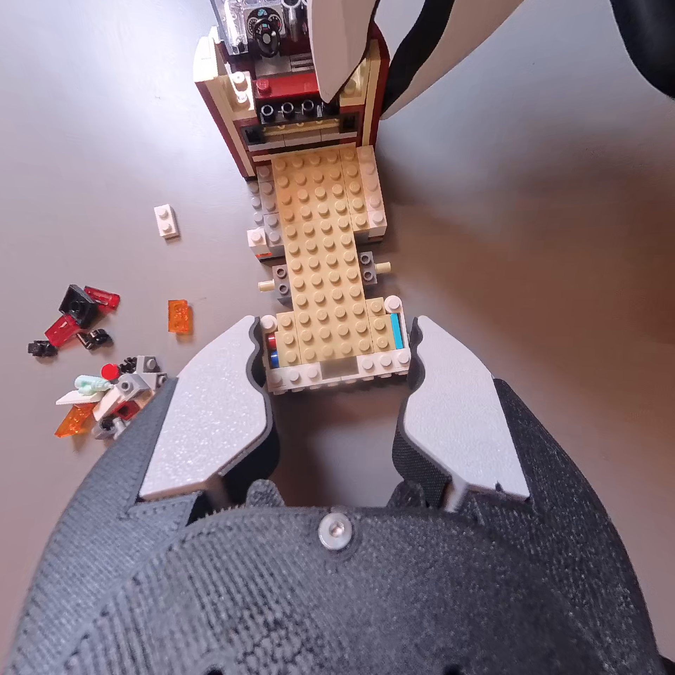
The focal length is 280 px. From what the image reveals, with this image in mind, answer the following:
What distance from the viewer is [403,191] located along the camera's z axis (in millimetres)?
152

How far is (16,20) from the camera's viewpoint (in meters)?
0.159

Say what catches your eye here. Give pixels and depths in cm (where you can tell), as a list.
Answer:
- lego vehicle [325,256]: 12.9 cm
- white plate [166,221]: 14.7 cm
- orange clear plate [179,316]

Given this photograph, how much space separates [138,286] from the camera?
14.7 centimetres

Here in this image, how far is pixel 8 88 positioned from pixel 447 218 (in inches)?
9.86

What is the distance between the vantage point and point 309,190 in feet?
0.432

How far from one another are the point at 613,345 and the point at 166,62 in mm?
284

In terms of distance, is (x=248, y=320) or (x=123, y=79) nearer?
(x=248, y=320)

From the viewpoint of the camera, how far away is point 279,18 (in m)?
0.103

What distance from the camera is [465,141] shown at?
0.506 ft

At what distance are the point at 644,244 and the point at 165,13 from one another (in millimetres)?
292

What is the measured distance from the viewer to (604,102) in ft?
0.511

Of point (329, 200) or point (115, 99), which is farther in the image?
point (115, 99)

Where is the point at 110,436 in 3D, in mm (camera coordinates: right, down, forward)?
(-111, 48, 138)

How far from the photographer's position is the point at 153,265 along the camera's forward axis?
14.8 centimetres

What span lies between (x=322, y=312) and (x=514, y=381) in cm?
10.3

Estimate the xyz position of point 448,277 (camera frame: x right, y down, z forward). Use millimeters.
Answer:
(58, -31, 148)
